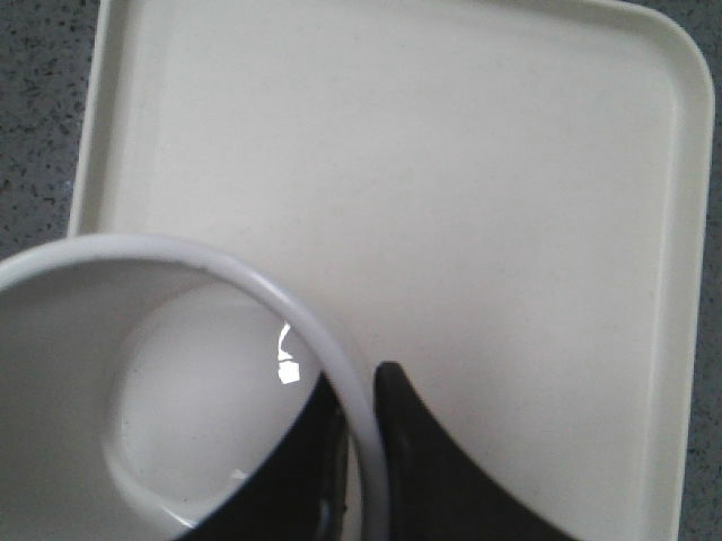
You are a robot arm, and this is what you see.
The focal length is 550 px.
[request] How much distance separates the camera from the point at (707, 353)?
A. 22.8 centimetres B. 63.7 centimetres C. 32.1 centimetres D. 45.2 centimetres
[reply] A
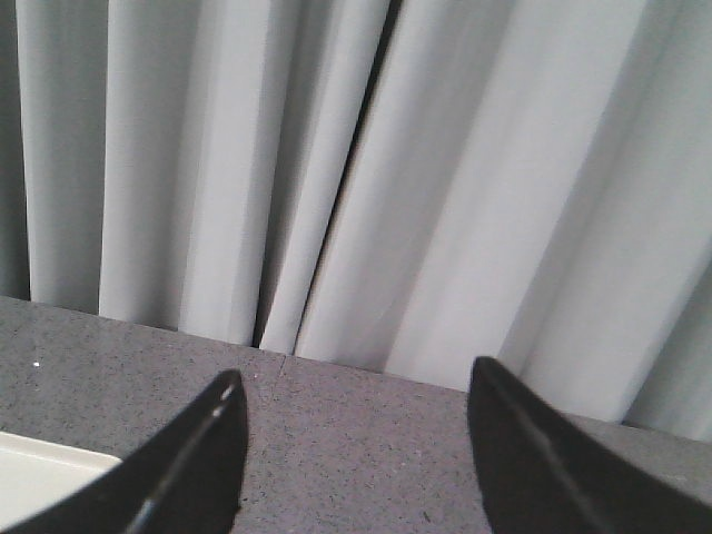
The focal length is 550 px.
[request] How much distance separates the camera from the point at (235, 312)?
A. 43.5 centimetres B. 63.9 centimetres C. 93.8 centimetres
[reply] B
